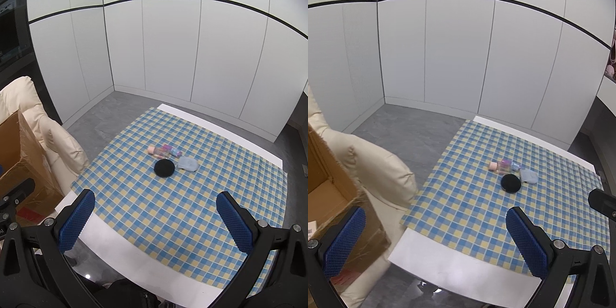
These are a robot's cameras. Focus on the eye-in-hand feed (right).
### Give the 3D distance separating the cream armchair at pixel (370, 164) and the point at (400, 235). Give it in centimetres. A rough figure will do. Number only.
17

### How far is the cream armchair at pixel (370, 164) from me, looking through this camera? Give it in centimetres. A rough figure will do. Number only.
33

### Find the real distance, not the image one, between the point at (480, 122) and the point at (391, 293). Give it in centimetres. A rough figure will do. Number only.
80

### The point at (391, 293) vs the point at (340, 138): how much deeper into the scene is the first? Give it in centimetres. A rough figure will do. Number only.
13

